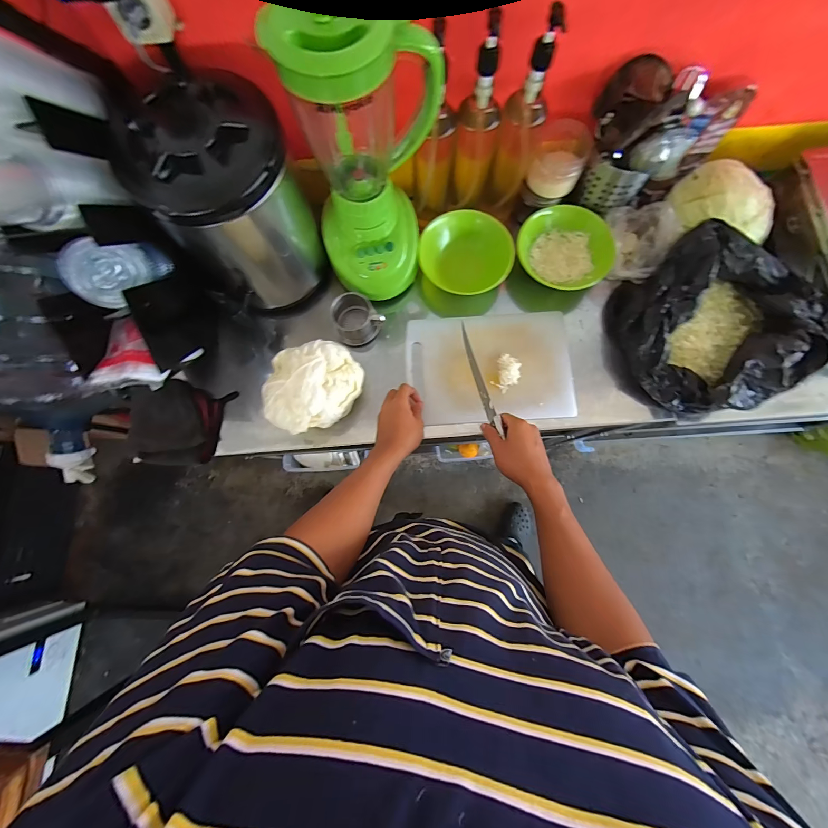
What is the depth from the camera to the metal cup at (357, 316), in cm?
66.8
